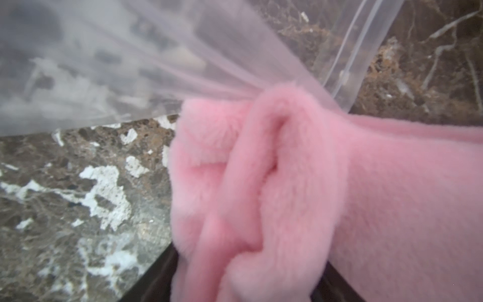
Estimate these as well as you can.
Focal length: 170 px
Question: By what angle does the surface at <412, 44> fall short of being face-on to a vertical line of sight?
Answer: 0°

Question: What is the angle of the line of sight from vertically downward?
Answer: 5°

